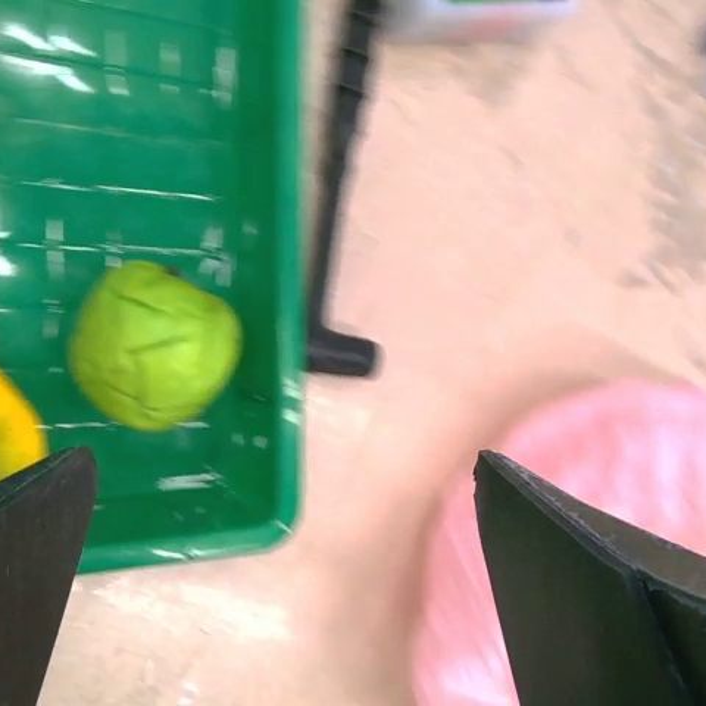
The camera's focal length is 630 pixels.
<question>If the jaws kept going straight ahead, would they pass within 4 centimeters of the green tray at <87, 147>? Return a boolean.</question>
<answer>False</answer>
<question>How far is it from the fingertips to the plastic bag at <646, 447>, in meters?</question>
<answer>Roughly 0.306 meters.</answer>
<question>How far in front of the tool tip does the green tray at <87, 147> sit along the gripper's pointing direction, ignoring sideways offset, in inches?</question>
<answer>Approx. 7.0 inches.</answer>
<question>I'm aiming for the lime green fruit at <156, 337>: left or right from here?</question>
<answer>My answer: left.</answer>
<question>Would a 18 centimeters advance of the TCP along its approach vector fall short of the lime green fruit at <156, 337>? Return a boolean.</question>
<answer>False</answer>
